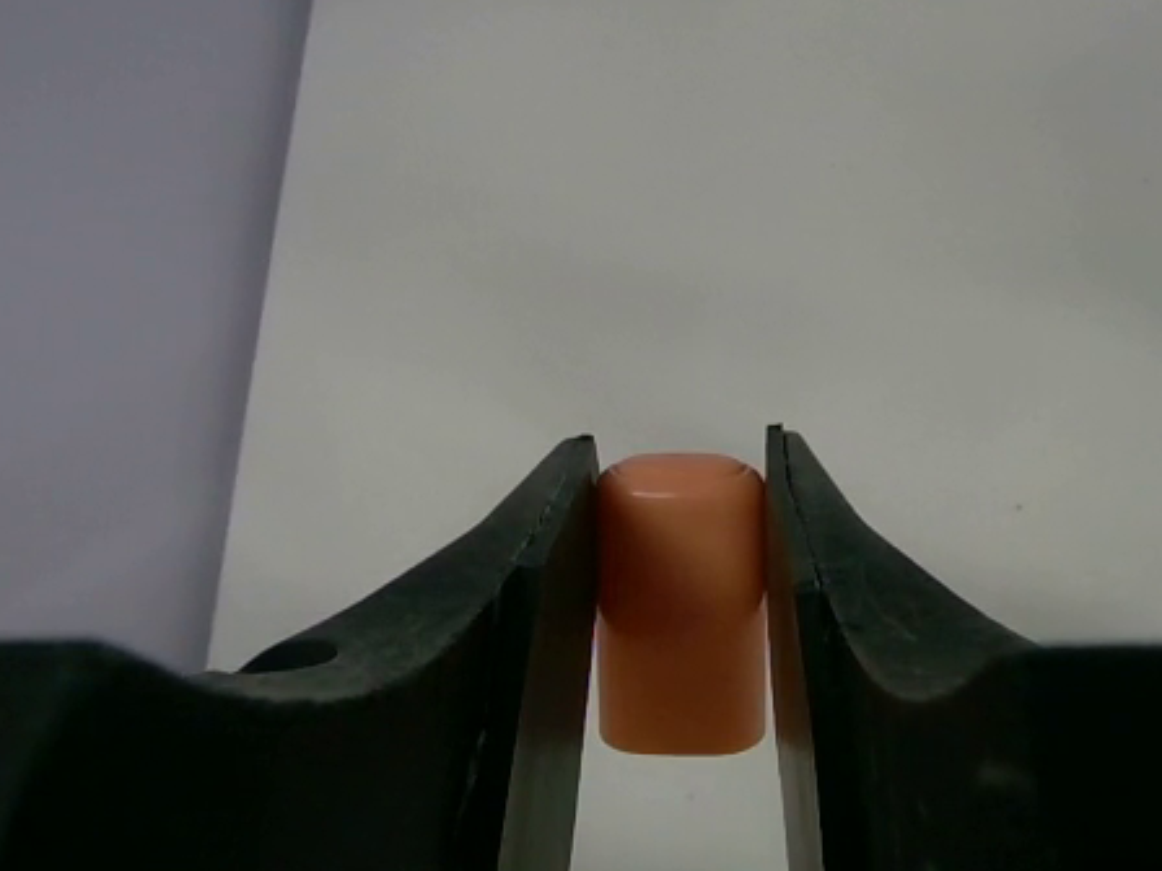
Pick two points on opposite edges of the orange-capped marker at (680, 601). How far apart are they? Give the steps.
Physical span ≈ 4.1 cm
Opposite edges: (680, 454), (680, 753)
Span in the image = 753 - 454 = 299 px
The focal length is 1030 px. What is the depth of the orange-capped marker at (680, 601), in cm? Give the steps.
Distance from the camera = focal length × physical span / span in the image = 1030 × 4.1 / 299 = 14.1 cm
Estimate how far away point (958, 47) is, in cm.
31.9
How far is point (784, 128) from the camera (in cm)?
36.4
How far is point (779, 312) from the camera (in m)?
0.36
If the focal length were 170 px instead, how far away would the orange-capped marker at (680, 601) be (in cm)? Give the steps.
Distance from the camera = focal length × physical span / span in the image = 170 × 4.1 / 299 = 2.3 cm
